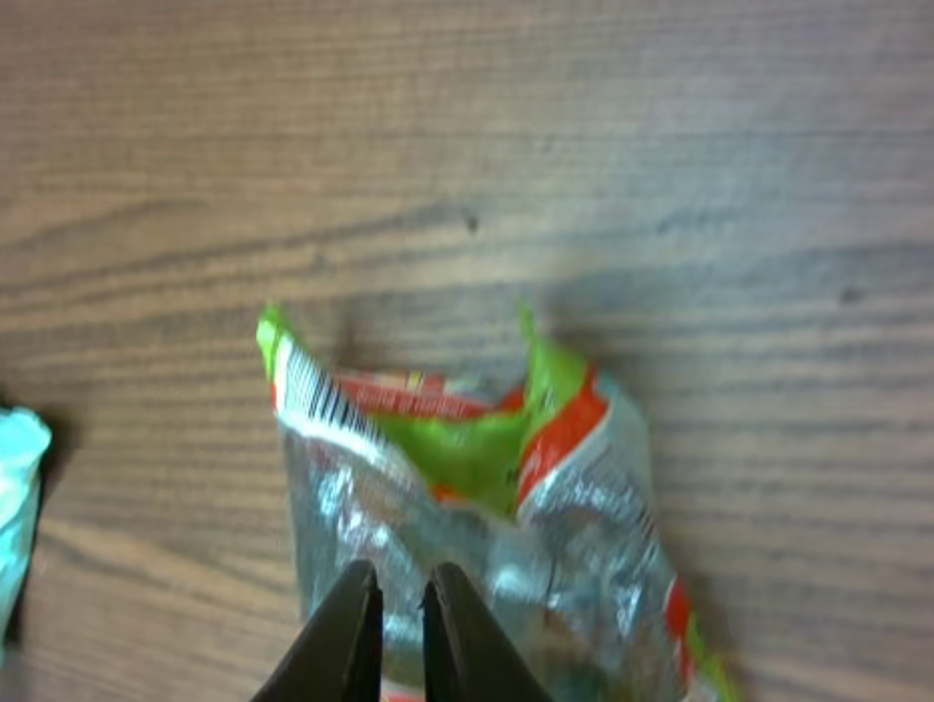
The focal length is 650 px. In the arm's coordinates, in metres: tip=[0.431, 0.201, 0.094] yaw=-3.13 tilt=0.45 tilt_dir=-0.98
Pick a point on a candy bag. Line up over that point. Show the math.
Candy bag: pixel (459, 472)
Going straight down, the gripper lands at: (475, 477)
Offset right in the picture ≈ -0.004 m
Offset up in the picture ≈ 0.001 m
Picture right, in the arm's axes = (cos(yaw), sin(yaw)) = (cos(-3.13), sin(-3.13)) = (-1.000, -0.012)
Picture up, in the arm's axes = (-sin(yaw), cos(yaw)) = (0.012, -1.000)
Move = offset right · picture right + offset up · picture up = -0.004 · (-1.000, -0.012) + 0.001 · (0.012, -1.000) = (0.004, -0.001) m
Target = tip + move = (0.431, 0.201) + (0.004, -0.001) = (0.435, 0.200) m
Length of the move = √(0.004² + (-0.001)²) = 0.004 m
Lined up already (within 0.02 m)? 0.004 < 0.02, so yes
